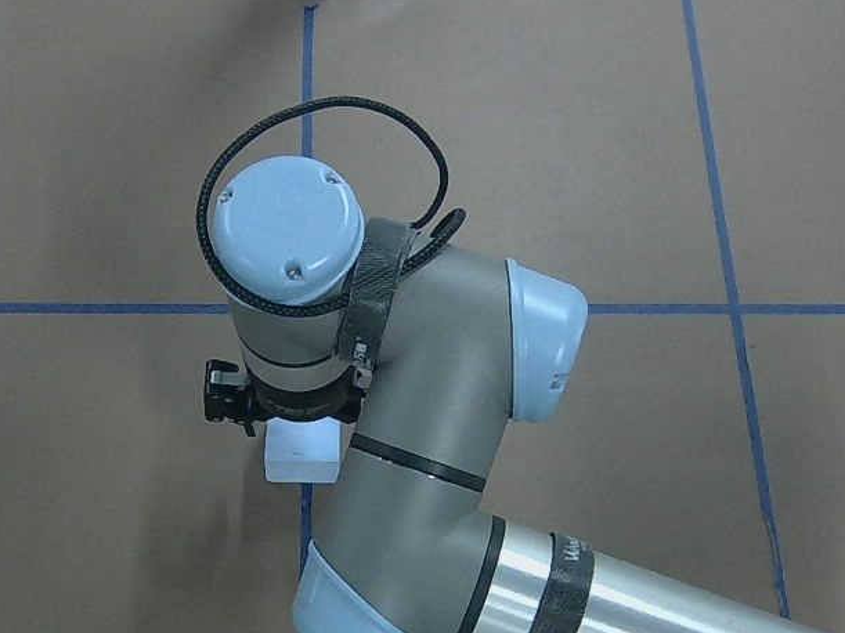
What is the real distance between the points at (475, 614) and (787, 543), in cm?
47.0
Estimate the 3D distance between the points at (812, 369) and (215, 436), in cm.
54.9
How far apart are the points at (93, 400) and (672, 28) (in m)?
0.716
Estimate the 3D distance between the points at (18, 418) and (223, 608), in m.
0.253
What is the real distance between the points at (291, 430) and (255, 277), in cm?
32.7
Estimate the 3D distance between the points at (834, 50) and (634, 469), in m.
0.530
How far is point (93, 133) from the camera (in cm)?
97.0
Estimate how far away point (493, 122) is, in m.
0.975
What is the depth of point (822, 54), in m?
1.014
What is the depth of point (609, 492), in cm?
84.3
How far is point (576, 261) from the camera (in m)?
0.925
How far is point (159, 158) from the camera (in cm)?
95.2
